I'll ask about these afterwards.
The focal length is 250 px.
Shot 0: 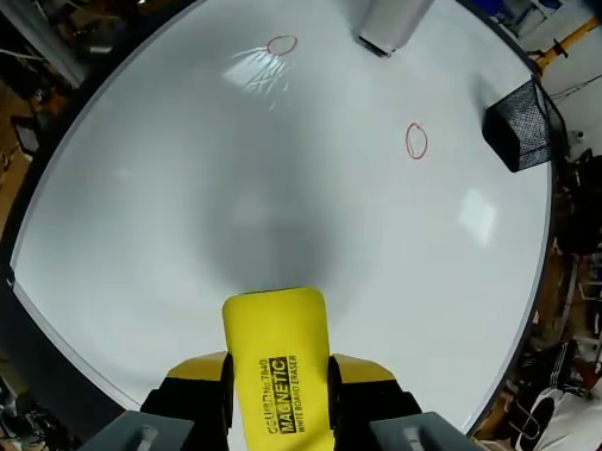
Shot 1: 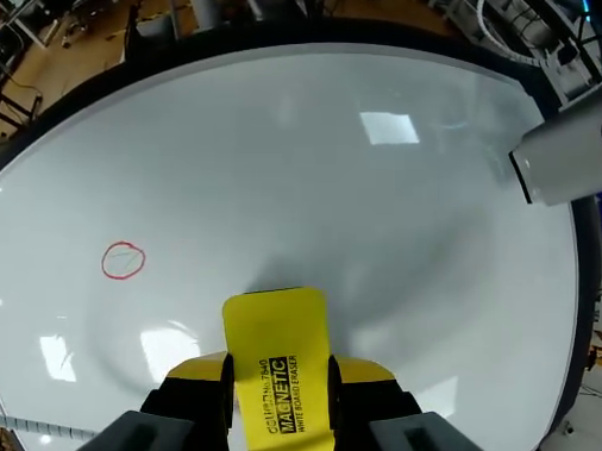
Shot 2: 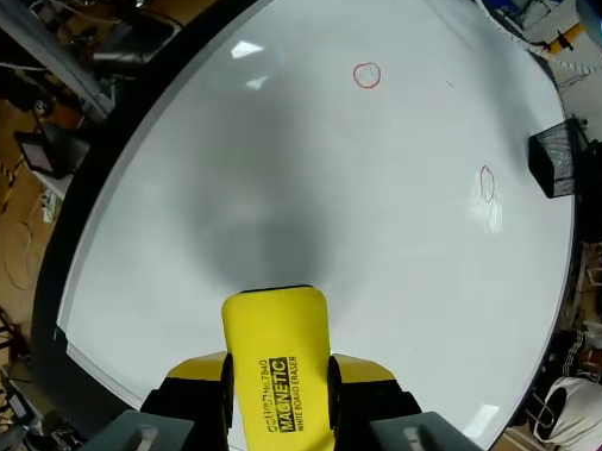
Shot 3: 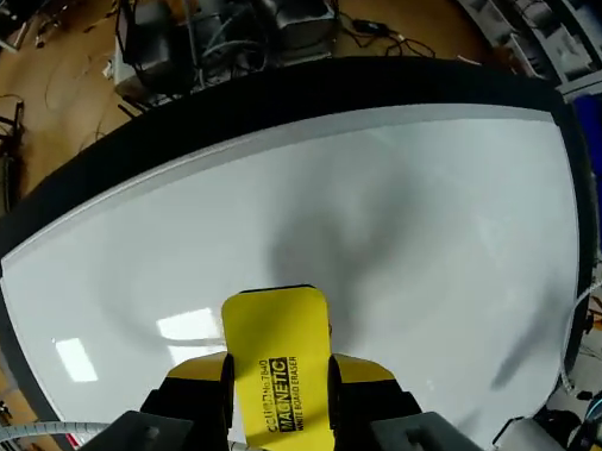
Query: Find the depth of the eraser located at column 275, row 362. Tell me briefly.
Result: 9.4cm or so.
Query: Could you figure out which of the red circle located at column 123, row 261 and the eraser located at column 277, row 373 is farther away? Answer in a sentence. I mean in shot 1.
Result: The red circle is farther.
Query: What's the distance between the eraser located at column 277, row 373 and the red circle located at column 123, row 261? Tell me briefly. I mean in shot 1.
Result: Best guess: 12.8cm.
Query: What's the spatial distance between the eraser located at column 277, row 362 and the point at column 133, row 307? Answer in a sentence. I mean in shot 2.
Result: They're about 14.3cm apart.
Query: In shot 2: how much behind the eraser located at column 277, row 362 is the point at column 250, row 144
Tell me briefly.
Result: Roughly 9.3cm farther from the camera.
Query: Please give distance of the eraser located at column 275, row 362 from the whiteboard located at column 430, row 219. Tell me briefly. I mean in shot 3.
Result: Looks like 16.6cm.
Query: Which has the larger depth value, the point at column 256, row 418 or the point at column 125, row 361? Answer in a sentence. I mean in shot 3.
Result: The point at column 125, row 361 is farther.
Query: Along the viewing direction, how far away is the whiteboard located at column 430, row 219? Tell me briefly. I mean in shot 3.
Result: Roughly 19.2cm from the viewpoint.
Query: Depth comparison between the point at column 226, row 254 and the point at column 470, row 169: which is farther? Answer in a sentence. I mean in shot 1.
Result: That's the point at column 470, row 169.
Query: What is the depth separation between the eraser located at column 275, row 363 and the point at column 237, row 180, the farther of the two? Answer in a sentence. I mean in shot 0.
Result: I'd say 9.1cm.
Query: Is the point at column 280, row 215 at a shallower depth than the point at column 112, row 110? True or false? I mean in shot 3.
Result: True
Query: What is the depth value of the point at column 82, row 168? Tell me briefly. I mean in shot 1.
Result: Looks like 14.6cm.
